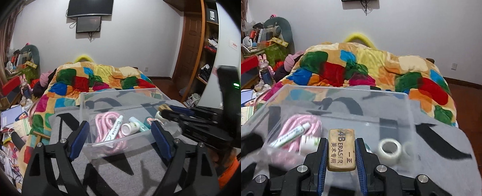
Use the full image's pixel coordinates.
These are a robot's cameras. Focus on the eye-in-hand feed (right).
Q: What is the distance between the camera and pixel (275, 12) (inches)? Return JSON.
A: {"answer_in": 53.6}
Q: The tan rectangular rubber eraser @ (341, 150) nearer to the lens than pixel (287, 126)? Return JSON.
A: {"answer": true}
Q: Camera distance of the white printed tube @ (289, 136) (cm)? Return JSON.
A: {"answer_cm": 18.9}
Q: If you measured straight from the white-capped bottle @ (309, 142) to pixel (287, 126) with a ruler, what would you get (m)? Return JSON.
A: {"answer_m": 0.080}
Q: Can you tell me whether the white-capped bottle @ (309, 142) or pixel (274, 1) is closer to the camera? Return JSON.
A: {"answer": "white-capped bottle @ (309, 142)"}
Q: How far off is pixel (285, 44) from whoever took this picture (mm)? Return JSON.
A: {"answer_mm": 1444}
